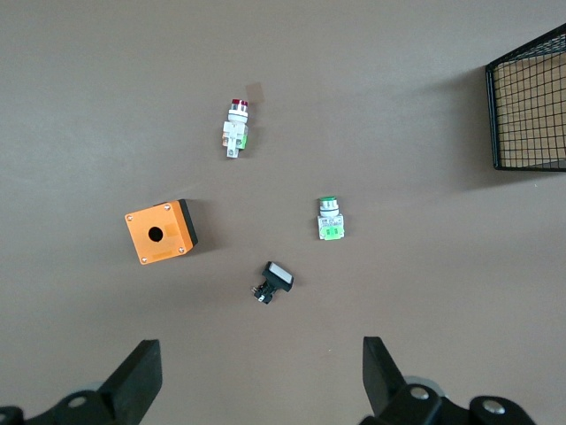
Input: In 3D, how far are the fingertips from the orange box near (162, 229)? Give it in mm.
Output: about 365 mm
